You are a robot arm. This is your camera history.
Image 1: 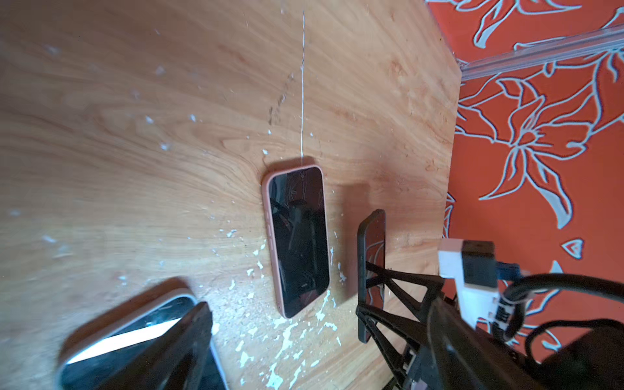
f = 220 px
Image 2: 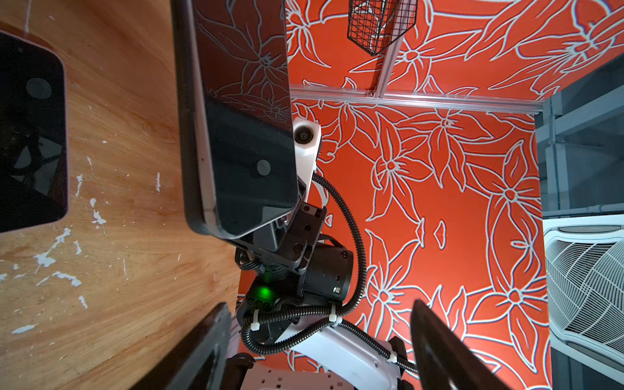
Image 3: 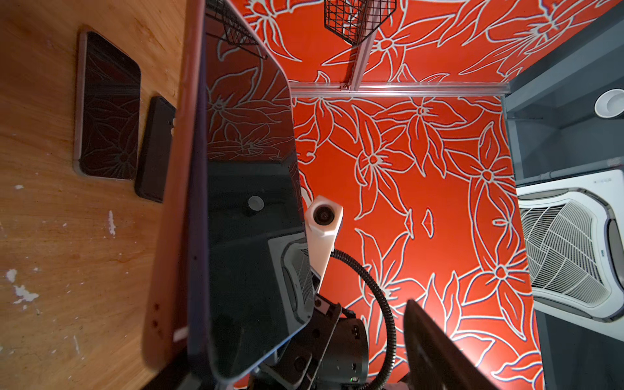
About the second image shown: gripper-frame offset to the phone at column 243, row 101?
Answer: 1.4 inches to the left, 2.9 inches up and 2.2 inches forward to reach the phone at column 243, row 101.
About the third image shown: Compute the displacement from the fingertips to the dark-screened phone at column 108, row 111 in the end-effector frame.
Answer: 9.3 inches to the left, 1.9 inches up and 8.0 inches forward from the fingertips.
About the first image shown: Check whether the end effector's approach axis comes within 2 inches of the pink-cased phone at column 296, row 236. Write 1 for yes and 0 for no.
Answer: 0
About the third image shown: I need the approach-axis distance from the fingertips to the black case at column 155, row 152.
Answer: Roughly 10.1 inches.
